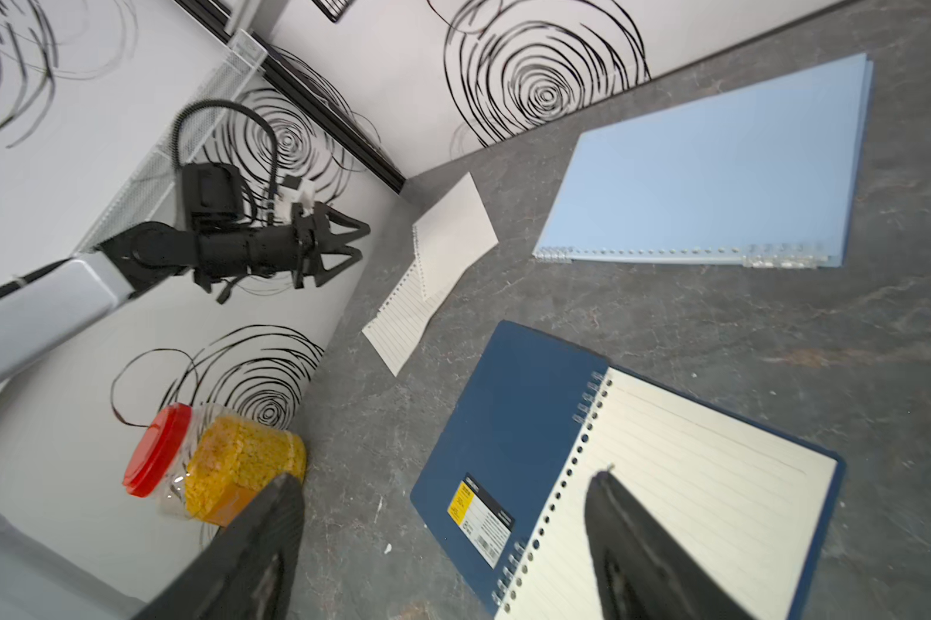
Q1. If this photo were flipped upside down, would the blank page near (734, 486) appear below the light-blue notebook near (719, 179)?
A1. no

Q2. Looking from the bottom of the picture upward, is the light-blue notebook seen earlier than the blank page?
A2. no

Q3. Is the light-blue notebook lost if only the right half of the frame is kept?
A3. no

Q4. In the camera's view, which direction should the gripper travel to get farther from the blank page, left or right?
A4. left

